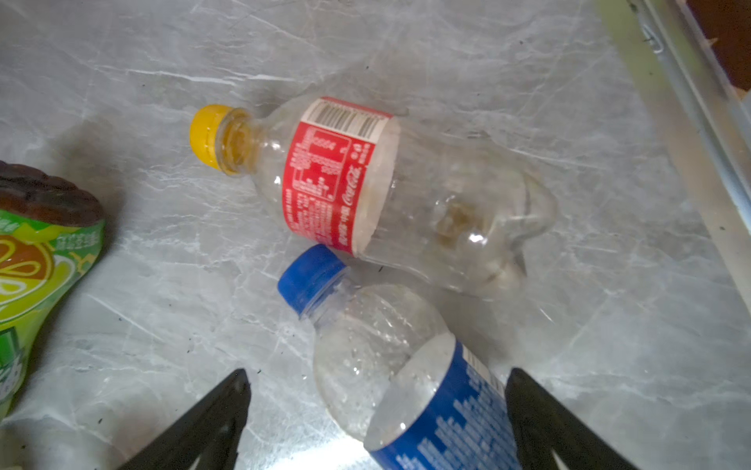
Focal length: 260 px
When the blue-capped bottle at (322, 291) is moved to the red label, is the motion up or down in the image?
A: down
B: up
B: up
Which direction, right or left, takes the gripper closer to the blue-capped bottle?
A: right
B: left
B: left
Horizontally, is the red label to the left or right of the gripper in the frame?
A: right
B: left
B: left
